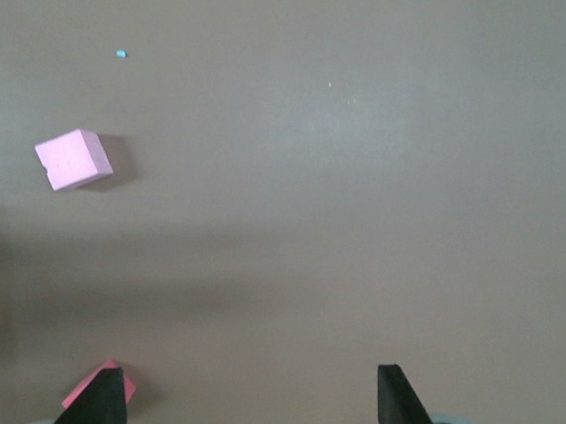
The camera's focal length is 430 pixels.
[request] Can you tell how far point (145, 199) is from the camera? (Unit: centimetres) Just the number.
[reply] 60.6
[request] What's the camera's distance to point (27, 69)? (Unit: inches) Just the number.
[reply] 22.9
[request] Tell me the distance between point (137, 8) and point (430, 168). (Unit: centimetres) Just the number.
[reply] 46.1
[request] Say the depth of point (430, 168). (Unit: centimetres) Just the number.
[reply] 61.3
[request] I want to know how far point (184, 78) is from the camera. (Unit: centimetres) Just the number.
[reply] 59.0
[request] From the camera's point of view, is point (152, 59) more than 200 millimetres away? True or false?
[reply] true
